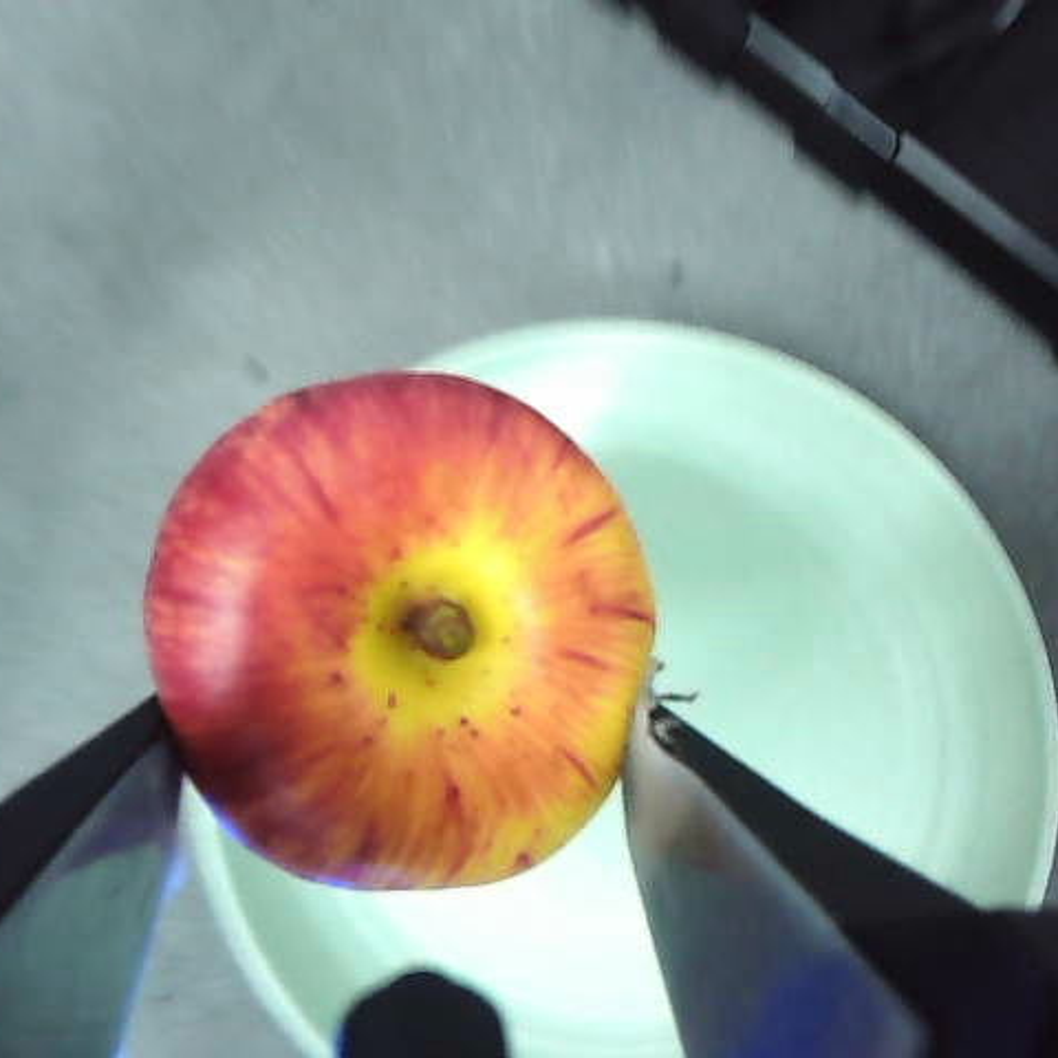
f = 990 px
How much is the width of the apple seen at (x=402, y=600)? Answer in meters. ~0.060 meters
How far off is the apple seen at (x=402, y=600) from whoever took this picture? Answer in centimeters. ~11.1 centimeters
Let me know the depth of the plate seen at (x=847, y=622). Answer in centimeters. ~25.2 centimeters
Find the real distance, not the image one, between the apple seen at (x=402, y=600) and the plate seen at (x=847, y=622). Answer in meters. ~0.180 meters
